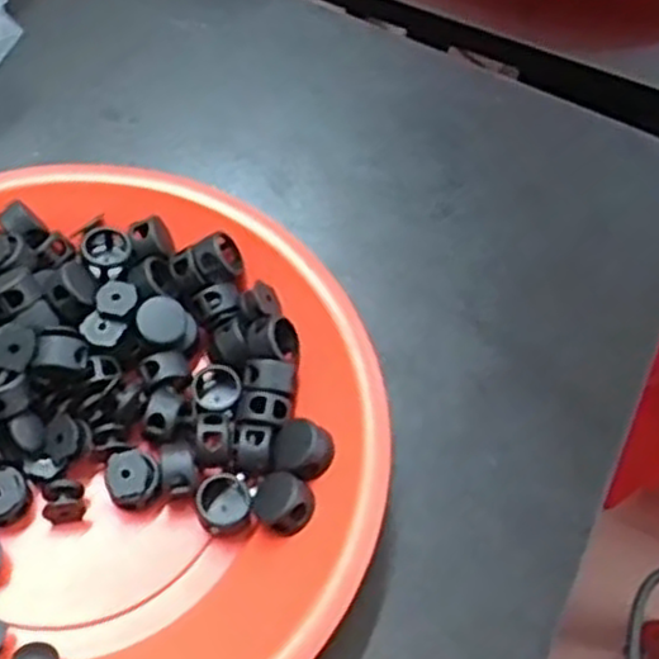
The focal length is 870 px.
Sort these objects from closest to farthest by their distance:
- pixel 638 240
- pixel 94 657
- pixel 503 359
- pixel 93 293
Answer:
pixel 94 657 → pixel 93 293 → pixel 503 359 → pixel 638 240

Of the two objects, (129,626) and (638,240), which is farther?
(638,240)

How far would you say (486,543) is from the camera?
0.282 m

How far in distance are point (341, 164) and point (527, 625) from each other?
0.188 m

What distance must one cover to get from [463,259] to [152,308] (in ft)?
0.409

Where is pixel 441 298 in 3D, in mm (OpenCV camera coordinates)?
(41, -12, 330)

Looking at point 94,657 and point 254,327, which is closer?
point 94,657

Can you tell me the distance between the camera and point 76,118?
350 mm

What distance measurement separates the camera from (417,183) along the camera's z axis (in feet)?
1.175

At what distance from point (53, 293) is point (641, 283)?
0.218 meters

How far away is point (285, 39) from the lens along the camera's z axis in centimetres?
39.1

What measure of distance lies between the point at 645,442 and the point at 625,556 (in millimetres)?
184

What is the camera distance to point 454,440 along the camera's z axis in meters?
0.299

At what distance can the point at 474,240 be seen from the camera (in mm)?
343

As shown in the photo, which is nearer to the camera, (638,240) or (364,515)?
(364,515)

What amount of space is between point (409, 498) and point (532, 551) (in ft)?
0.133

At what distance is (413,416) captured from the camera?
301mm

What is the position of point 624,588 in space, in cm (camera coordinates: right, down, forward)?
(34.5, 30.3, 108.1)

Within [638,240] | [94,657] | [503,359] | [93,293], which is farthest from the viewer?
[638,240]

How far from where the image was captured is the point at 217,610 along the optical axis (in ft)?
0.848

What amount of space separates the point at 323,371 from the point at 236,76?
0.161m

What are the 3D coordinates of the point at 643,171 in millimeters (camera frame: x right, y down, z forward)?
(130, -66, 369)

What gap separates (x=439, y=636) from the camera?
0.882 ft
